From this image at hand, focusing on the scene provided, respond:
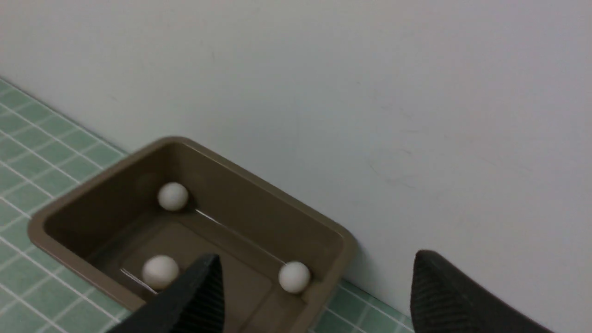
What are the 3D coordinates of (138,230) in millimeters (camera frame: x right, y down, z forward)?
(-224, 76, 569)

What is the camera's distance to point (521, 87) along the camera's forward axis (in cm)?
33.6

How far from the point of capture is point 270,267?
57.2cm

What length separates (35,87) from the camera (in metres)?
0.70

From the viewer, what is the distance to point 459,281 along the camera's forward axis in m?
0.10

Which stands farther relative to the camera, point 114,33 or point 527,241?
point 114,33

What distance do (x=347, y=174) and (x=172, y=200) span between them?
0.828 ft

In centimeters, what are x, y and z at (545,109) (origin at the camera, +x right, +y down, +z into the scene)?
(19.2, -5.2, 33.7)

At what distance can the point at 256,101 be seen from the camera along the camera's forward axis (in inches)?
19.01

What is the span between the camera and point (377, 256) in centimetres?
54.5

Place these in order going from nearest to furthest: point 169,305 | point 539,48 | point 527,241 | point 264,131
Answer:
point 169,305
point 539,48
point 527,241
point 264,131

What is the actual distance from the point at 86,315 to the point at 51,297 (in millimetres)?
48

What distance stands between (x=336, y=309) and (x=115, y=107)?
1.408 feet

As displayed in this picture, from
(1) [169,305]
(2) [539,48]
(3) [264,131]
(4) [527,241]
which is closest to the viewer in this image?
(1) [169,305]

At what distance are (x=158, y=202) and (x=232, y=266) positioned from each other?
5.63 inches

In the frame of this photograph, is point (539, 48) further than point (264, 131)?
No

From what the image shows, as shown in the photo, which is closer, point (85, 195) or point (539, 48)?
point (539, 48)

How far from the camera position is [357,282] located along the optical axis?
0.59 m

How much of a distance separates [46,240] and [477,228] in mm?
449

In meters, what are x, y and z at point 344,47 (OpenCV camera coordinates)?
(0.037, -0.117, 0.388)

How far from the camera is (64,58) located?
0.61 meters

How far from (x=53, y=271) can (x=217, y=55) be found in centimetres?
32.3

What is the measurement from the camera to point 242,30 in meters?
0.43
